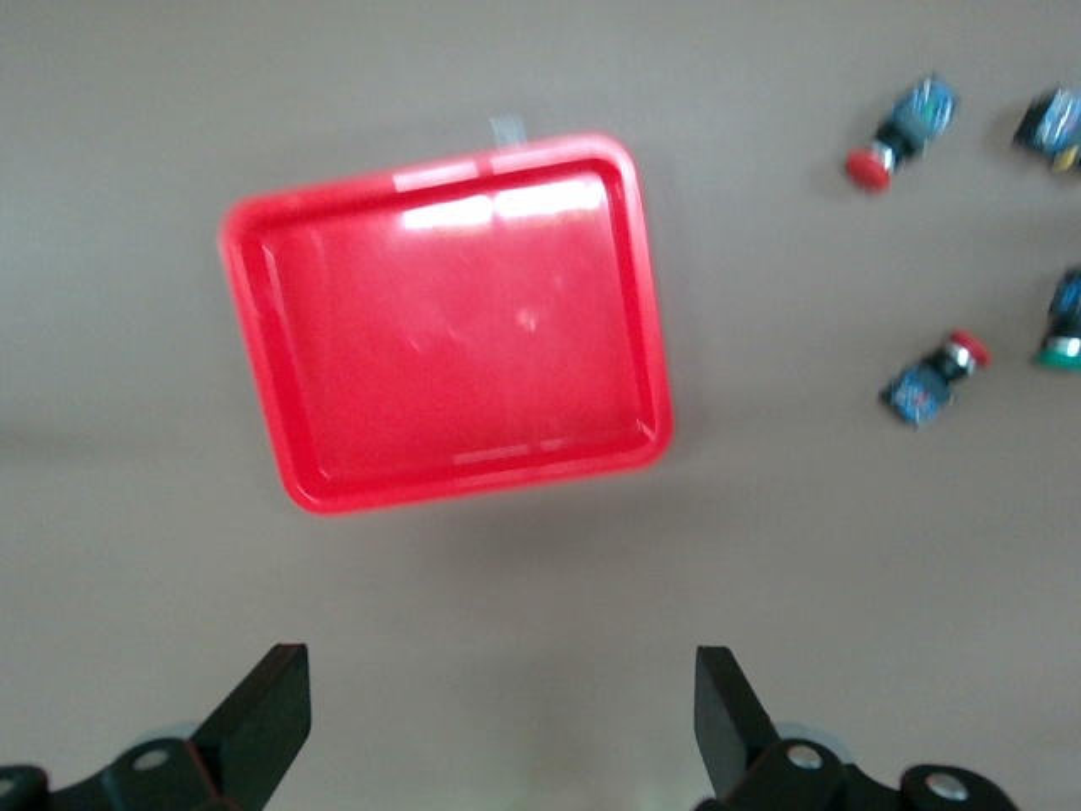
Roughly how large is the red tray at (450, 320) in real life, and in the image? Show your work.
True size ~ 33.4 cm
Edge pixels: (249, 357), (656, 294)
Size in the image = sqrt((656 - 249)**2 + (357 - 294)**2) = 412 px
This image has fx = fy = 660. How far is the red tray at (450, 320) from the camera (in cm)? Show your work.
Distance from the camera = focal length * true size / size in the image = 660 * 33.4 / 412 = 53.5 cm
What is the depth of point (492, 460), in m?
0.569
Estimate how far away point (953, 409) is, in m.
0.553
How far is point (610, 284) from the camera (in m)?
0.539
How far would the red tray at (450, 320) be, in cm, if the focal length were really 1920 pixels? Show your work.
Distance from the camera = focal length * true size / size in the image = 1920 * 33.4 / 412 = 155.7 cm
